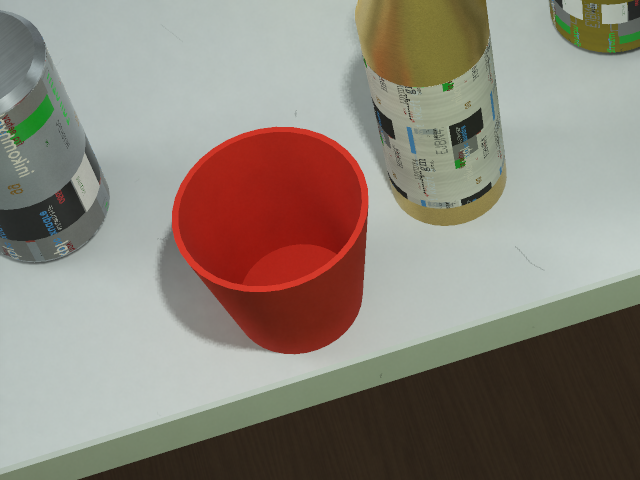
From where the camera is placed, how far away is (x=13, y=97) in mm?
784

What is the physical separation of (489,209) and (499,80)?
0.079m

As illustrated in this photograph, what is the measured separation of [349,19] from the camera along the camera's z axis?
3.075ft

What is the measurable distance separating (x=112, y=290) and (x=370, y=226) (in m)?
0.130

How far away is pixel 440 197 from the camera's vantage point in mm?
835

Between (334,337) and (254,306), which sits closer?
(254,306)

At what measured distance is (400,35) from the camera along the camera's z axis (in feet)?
2.450

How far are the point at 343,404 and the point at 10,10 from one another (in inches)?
26.41

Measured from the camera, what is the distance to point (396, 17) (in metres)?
0.743

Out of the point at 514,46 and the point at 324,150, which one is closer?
the point at 324,150

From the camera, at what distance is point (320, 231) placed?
0.847m

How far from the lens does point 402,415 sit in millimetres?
1547

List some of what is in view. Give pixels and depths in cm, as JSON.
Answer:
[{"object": "cup", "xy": [278, 235], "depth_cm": 85.2}]

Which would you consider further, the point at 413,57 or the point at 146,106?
the point at 146,106

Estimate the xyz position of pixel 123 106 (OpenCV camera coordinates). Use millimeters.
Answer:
(-103, -70, 929)

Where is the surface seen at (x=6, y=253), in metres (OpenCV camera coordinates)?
(-0.156, 0.007, 0.879)

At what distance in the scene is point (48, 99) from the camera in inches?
31.64

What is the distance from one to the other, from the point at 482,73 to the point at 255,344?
0.169 metres
